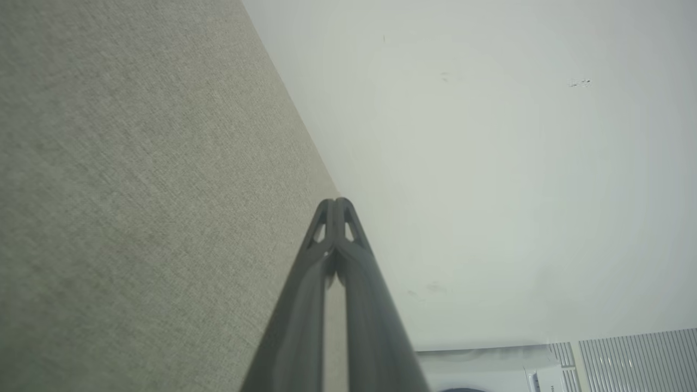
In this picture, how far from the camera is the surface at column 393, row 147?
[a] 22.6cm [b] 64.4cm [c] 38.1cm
b

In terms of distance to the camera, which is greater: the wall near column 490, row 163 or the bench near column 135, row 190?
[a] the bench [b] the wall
b

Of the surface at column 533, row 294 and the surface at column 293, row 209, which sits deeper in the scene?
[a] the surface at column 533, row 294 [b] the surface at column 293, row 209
a

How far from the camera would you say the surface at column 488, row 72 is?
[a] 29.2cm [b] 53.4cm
b

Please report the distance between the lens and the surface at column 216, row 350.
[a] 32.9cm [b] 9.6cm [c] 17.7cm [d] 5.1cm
c

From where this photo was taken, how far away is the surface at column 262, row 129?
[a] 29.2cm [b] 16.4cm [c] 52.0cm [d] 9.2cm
a

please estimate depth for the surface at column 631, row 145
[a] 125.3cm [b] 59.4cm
b

